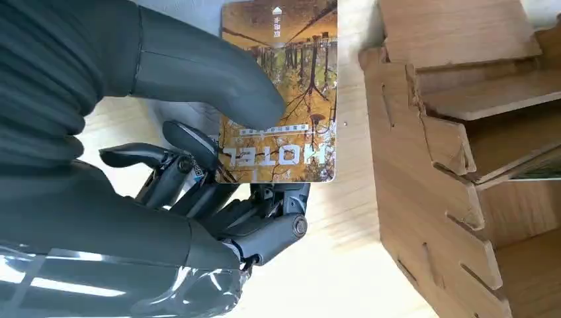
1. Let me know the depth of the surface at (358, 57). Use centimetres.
19.4 centimeters
